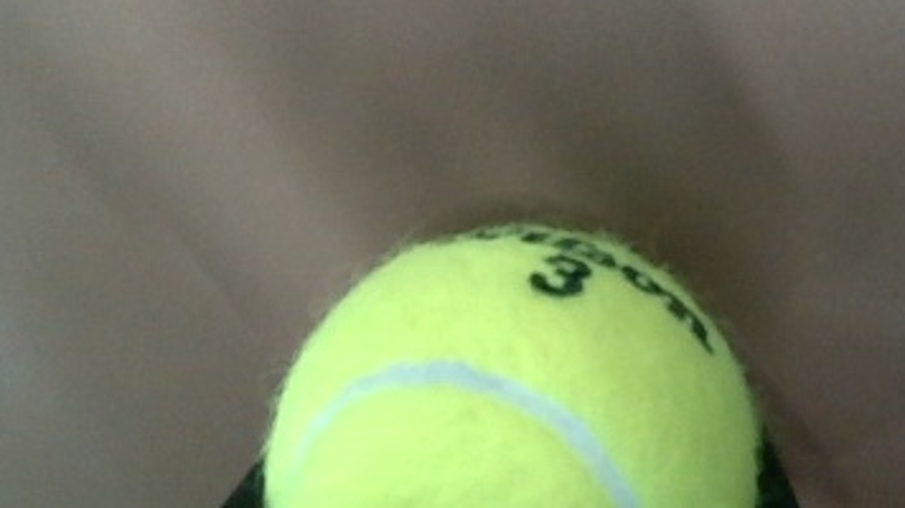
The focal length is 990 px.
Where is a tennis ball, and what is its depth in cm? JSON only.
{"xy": [517, 438], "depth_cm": 11.1}
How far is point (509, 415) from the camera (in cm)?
11.1
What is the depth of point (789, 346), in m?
0.150
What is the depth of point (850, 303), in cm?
14.6
